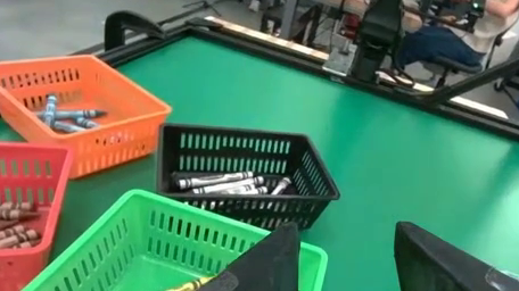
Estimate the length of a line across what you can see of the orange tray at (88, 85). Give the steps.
True size ≈ 15.3 cm
Edges: (4, 61), (140, 156)
Size in pixels = √((140 - 4)² + (156 - 61)²) = 166 px
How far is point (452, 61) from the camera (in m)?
2.479
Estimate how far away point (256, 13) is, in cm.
345.6
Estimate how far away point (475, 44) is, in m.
2.373
